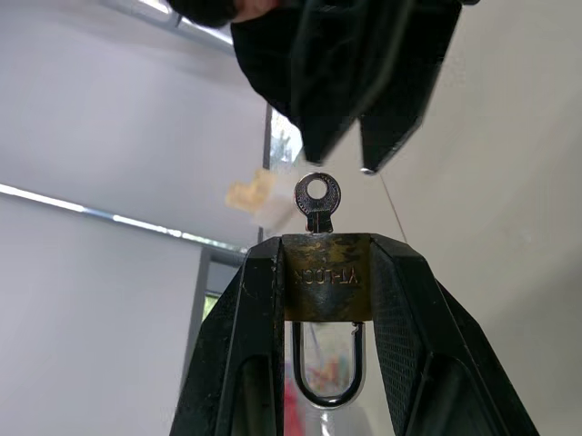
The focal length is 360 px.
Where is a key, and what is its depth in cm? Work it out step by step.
Location: (316, 199)
Opposite edges: (296, 203), (339, 203)
Apparent span = 339 - 296 = 43 px
Physical span ~ 1.4 cm
Depth = focal length * physical span / apparent span = 360 * 1.4 / 43 = 11.7 cm
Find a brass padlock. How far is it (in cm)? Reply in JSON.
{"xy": [326, 288], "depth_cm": 9.3}
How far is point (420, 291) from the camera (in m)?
0.068
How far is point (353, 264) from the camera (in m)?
0.093
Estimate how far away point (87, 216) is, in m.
0.901
